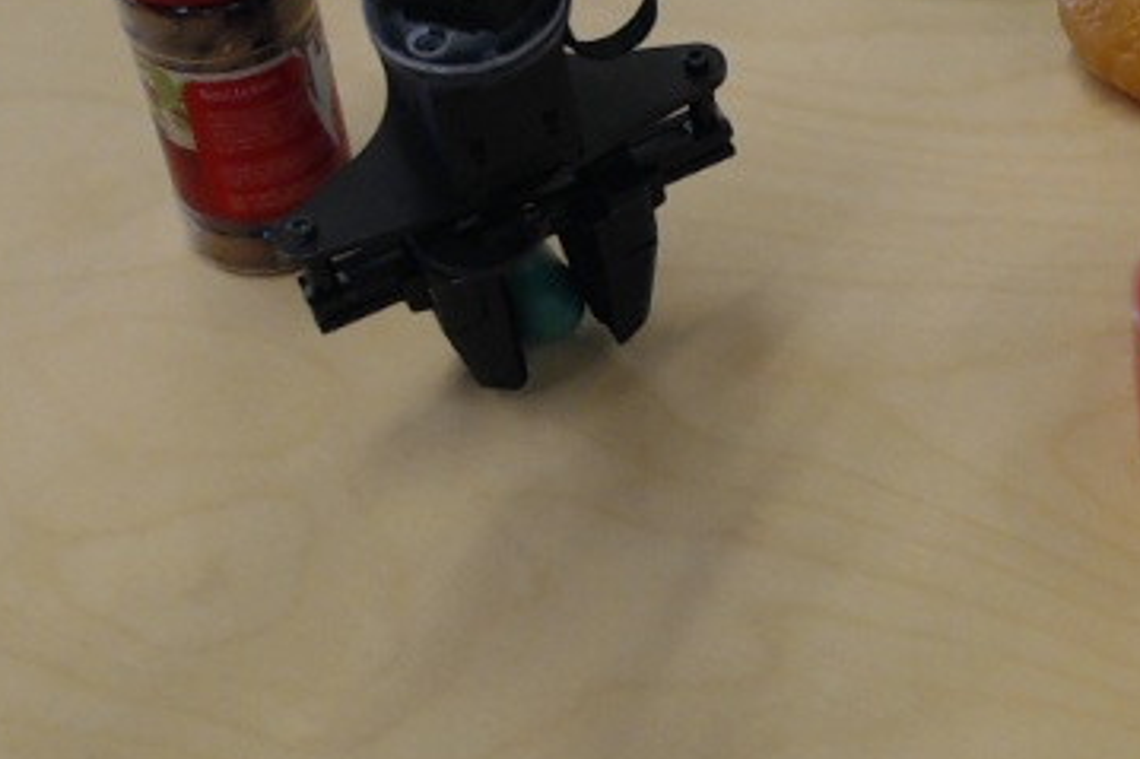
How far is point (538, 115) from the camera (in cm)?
39.1
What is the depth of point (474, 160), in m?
0.39
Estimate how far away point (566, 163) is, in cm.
40.6
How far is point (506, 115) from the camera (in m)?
0.39
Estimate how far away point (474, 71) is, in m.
0.36
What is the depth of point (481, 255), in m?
0.42
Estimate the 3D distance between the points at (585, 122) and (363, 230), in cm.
5.3
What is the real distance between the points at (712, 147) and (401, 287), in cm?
7.7
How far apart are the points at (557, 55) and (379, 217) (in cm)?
5.3
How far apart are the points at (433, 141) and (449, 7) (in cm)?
4.3
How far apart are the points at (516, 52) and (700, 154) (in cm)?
8.1
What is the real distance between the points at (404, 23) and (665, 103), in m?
0.07
